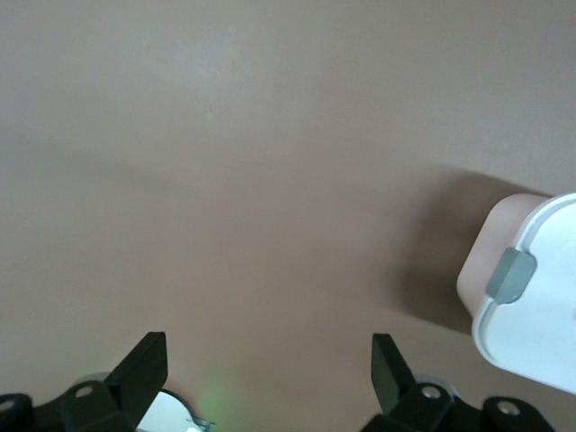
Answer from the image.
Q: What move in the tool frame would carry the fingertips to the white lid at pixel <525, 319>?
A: Right 29.4 cm, down 8.1 cm, forward 24.9 cm
